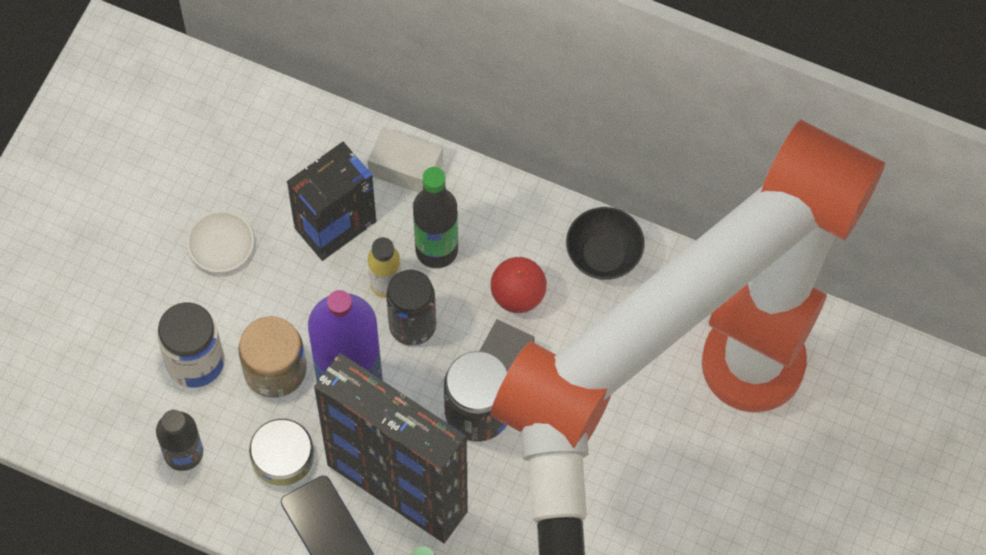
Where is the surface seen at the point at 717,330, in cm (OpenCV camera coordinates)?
(28.9, 6.8, 330.1)

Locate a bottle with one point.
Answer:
[435, 221]

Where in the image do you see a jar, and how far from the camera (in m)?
[190,344], 3.343 m

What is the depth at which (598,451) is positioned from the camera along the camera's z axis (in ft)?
11.22

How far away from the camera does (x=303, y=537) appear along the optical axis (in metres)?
3.36

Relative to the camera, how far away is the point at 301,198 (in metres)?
3.39

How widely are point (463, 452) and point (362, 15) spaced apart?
3.133 ft

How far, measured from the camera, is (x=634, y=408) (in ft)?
11.30

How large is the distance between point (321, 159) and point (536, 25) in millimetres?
428

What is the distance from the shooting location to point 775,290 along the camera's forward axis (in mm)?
3210

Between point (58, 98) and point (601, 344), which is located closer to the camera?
point (601, 344)

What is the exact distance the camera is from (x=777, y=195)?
10.160 feet

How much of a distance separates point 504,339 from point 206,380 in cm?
40.2

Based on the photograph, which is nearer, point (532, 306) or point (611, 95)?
point (532, 306)

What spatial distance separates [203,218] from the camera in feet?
11.56

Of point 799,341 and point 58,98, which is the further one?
point 58,98

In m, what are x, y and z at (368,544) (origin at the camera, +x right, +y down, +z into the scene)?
(-0.163, 0.350, 3.361)

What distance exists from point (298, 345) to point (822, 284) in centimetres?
99.9

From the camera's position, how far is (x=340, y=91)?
413.9 cm
